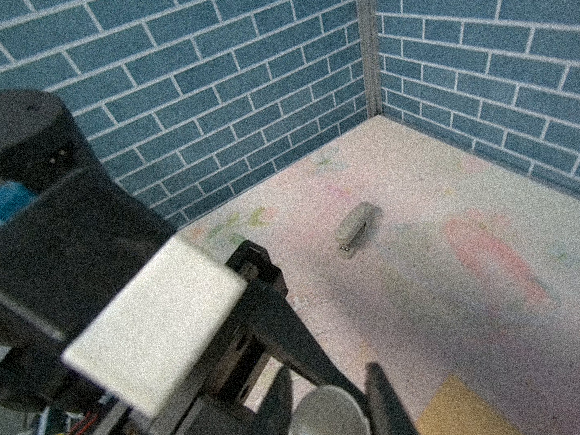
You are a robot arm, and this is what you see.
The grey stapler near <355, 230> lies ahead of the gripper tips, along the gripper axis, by 34.4 cm.
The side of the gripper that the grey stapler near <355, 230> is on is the right.
